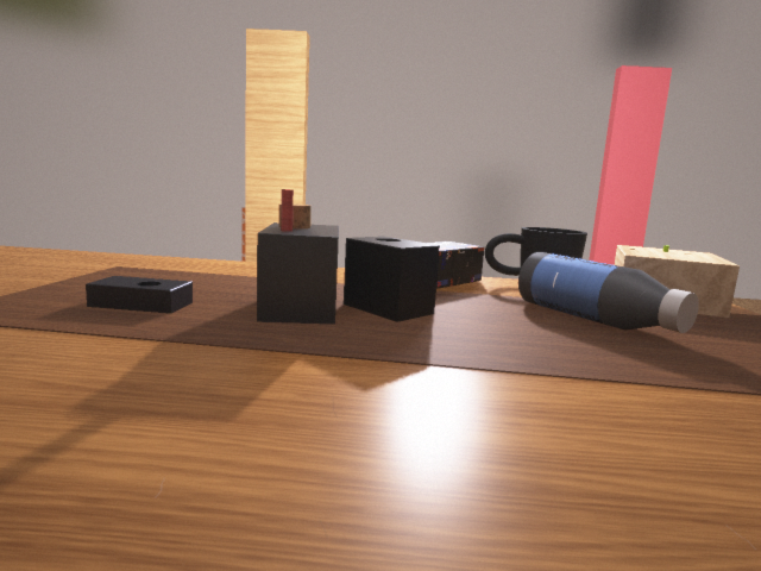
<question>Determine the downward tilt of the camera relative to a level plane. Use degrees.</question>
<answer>12</answer>
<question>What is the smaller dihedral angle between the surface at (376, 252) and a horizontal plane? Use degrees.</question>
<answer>90</answer>
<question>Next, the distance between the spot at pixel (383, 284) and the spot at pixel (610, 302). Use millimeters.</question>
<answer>175</answer>
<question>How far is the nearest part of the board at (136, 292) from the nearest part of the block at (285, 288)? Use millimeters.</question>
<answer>59</answer>
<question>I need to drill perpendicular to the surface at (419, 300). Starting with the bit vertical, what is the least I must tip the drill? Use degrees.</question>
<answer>90</answer>
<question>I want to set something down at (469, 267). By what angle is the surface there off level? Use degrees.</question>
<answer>90</answer>
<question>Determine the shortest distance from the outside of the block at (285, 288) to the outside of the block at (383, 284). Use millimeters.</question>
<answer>6</answer>
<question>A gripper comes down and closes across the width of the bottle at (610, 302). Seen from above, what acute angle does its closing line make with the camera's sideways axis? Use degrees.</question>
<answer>34</answer>
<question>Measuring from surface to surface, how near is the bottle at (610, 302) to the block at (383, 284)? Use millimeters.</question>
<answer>95</answer>
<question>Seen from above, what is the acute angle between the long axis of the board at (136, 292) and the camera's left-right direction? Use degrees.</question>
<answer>5</answer>
